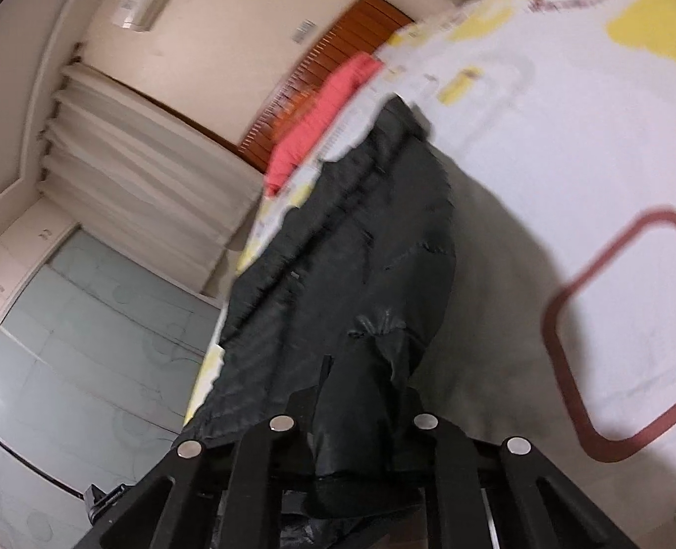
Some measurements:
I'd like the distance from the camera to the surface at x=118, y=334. It's about 1863 millimetres away.
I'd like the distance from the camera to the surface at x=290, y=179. It's about 1335 millimetres away.
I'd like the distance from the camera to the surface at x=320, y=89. It's about 1395 millimetres away.
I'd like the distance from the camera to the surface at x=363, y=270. It's about 293 millimetres away.
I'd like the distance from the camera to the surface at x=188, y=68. It's about 1516 millimetres away.
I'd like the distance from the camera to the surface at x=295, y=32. It's about 1433 millimetres away.
